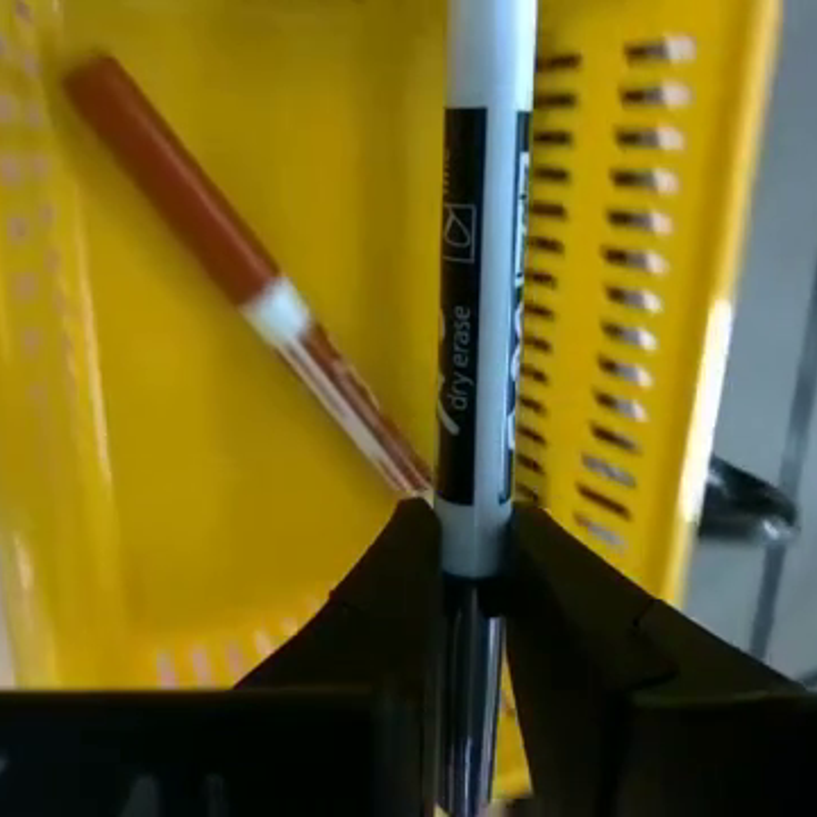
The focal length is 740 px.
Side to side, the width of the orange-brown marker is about 1.1 centimeters.
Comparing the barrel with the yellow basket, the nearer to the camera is the barrel.
